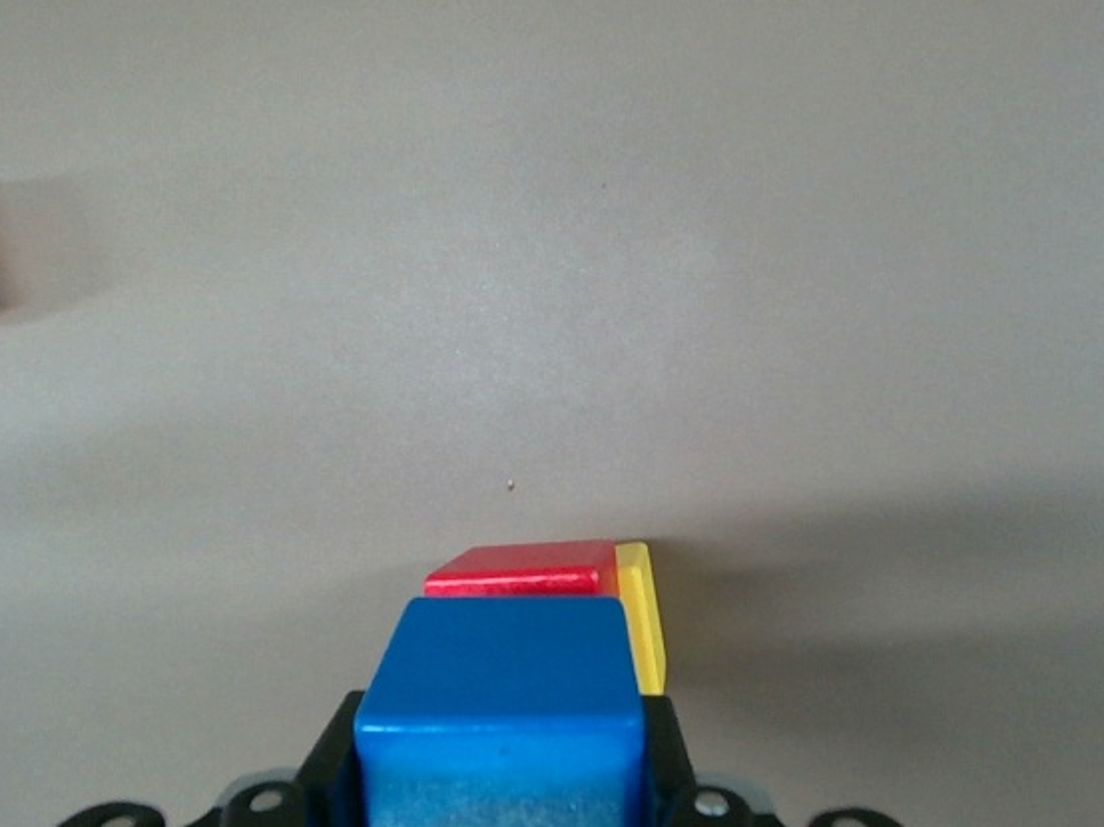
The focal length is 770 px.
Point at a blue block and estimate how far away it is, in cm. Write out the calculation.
Pixel: (501, 718)
Endpoints: (361, 764), (640, 764)
Span in pixels = 640 - 361 = 279 px
Physical span: about 4.8 cm
Distance = focal length * physical span / span in pixels = 770 * 4.8 / 279 = 13.2 cm
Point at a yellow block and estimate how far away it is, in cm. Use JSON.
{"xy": [642, 582], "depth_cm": 25.6}
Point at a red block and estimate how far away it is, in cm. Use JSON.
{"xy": [562, 564], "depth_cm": 19.7}
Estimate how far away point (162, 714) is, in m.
0.331
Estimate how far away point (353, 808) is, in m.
0.133
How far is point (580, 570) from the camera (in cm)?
19.2
